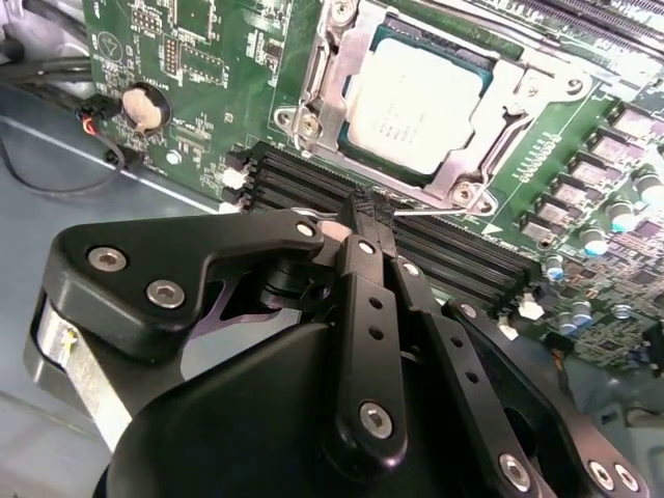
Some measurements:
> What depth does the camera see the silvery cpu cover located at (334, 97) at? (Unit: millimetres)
157
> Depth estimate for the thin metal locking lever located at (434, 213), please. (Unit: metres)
0.185
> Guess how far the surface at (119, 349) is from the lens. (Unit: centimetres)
6.8
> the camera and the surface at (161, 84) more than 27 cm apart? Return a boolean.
false
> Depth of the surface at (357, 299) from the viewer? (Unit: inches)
3.5
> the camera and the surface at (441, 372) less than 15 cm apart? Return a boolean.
true
